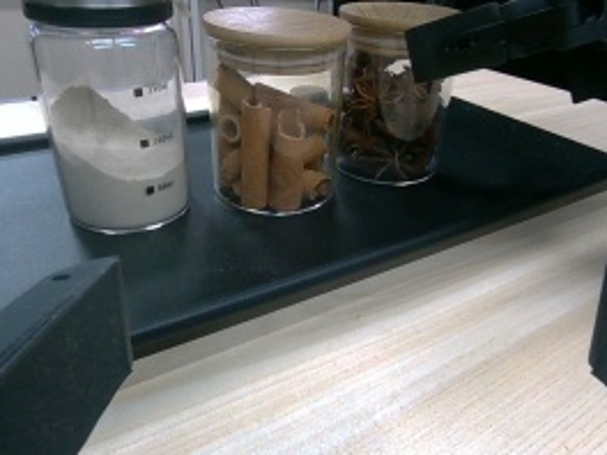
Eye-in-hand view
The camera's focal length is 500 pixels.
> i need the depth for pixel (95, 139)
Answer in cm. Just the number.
21.9
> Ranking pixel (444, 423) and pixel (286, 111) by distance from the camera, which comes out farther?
pixel (286, 111)
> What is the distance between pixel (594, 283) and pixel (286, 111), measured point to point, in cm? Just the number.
17.0
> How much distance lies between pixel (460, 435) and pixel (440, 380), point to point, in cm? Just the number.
2.3
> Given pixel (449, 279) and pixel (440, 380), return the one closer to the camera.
pixel (440, 380)
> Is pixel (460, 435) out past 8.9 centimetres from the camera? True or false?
True.
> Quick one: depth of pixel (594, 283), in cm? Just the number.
23.3
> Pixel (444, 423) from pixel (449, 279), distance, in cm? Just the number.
8.2
